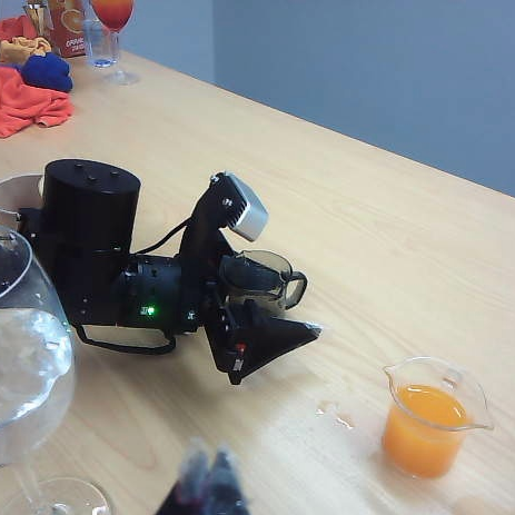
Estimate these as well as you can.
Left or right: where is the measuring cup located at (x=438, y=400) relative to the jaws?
right
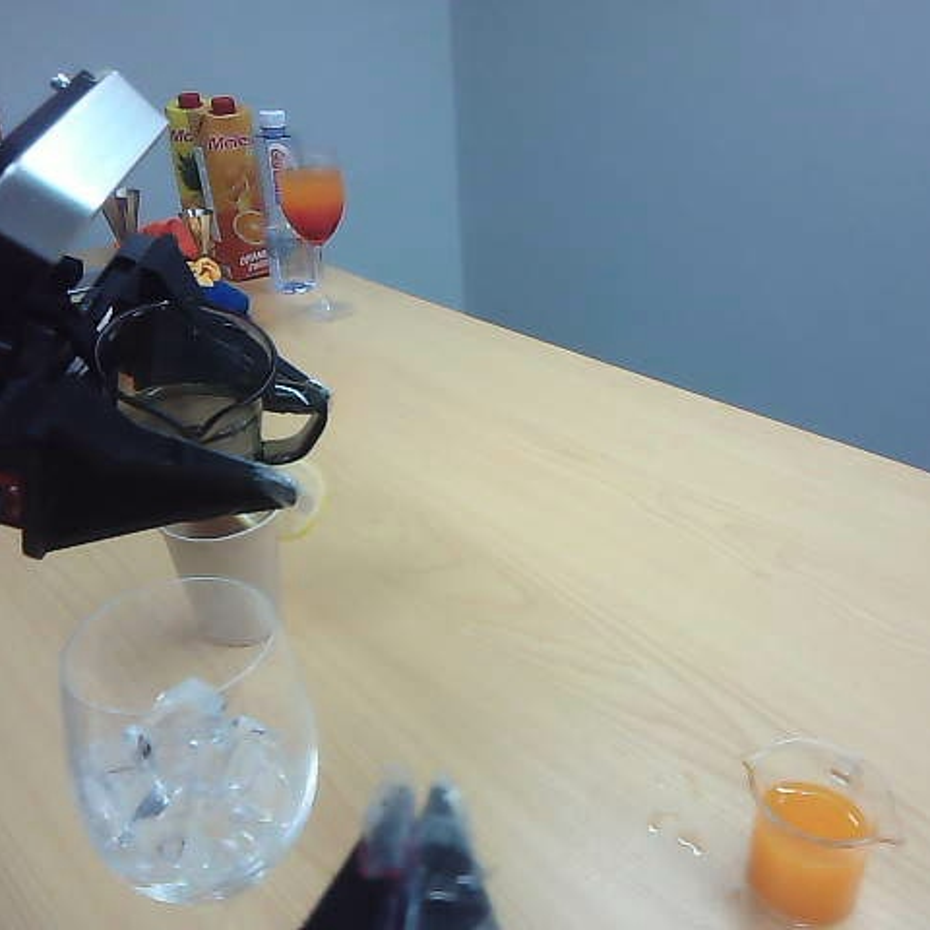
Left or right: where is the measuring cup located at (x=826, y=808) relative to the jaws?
right
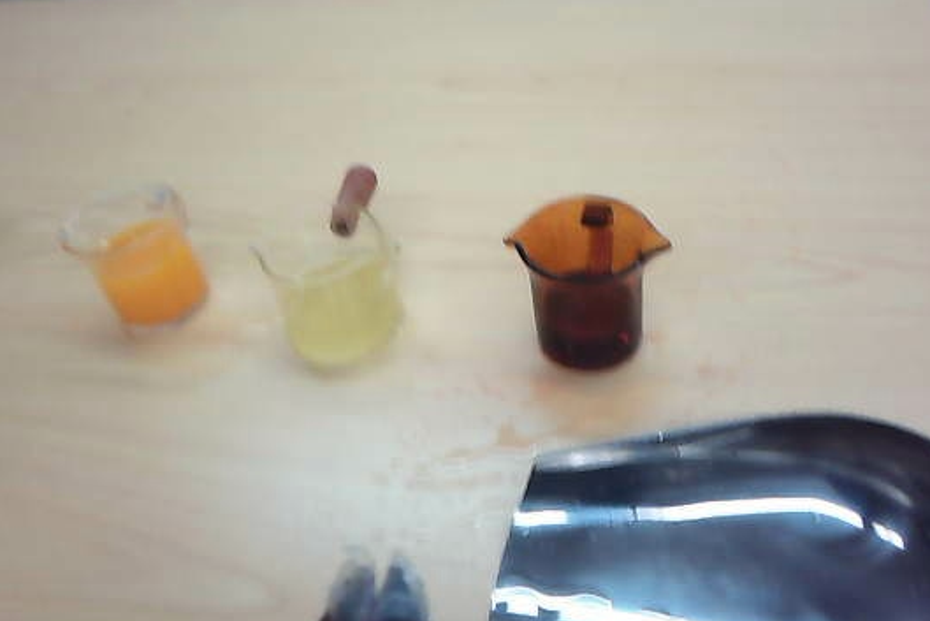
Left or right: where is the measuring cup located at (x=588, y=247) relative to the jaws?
right
